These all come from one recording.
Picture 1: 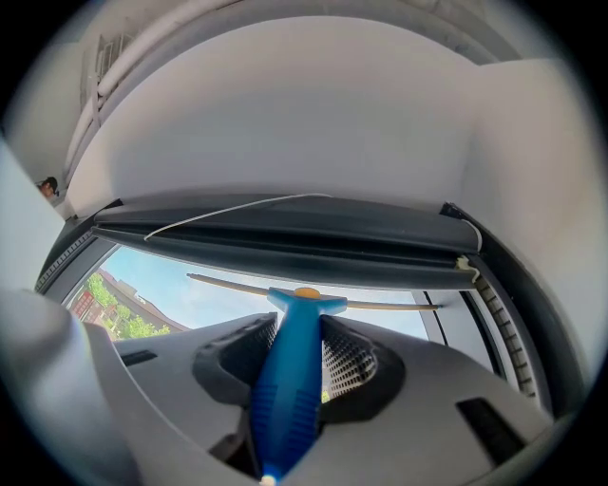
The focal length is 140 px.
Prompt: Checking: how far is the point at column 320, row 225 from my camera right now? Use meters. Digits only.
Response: 0.121

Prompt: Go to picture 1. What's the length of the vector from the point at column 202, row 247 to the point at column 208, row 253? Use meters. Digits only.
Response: 0.009

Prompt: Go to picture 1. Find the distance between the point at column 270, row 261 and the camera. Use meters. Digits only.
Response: 0.110

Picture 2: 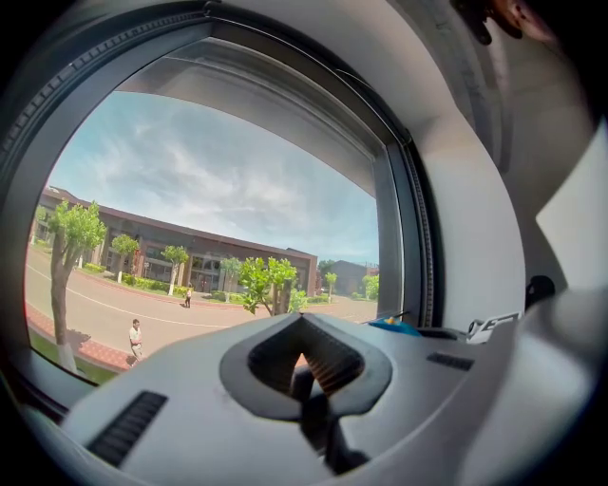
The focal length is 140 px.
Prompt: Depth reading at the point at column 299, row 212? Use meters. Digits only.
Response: 0.364

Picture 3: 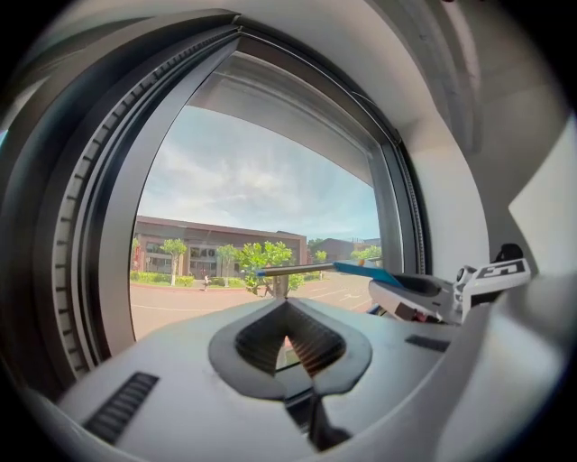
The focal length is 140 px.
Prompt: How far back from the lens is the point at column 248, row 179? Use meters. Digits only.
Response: 0.324

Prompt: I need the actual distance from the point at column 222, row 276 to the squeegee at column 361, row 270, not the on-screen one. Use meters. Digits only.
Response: 0.282

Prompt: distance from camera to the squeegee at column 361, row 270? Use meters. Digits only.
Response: 0.183

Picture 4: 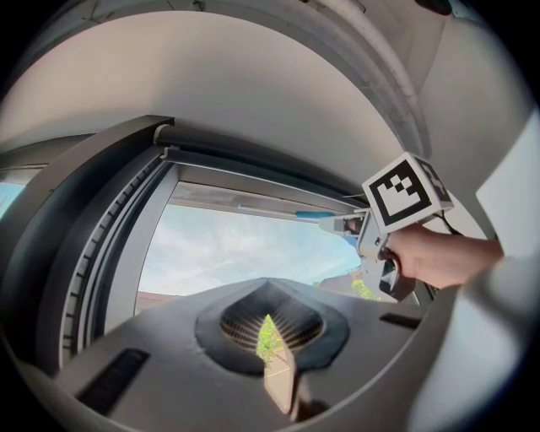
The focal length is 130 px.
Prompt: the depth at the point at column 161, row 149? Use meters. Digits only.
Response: 0.142

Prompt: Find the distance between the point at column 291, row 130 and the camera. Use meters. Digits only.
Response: 0.287

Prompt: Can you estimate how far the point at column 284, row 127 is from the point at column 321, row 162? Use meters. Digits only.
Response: 0.166

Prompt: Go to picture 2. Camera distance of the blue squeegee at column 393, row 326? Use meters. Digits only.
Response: 0.213

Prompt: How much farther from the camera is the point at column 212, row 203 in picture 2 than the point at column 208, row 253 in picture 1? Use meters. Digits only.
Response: 0.149

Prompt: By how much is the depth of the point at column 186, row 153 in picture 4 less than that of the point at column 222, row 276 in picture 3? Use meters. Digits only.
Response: 0.129

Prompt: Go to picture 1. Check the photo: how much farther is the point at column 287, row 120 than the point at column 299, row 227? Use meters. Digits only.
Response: 0.031

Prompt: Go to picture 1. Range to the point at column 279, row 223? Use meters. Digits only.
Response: 0.122

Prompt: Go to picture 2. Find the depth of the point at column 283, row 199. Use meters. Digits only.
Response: 0.343

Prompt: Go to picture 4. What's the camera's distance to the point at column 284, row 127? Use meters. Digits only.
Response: 0.280

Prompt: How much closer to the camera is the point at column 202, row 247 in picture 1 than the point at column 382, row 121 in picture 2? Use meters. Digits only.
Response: 0.252

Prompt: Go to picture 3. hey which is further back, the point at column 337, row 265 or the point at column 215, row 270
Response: point at column 215, row 270

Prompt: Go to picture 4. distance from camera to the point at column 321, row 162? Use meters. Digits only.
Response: 0.373

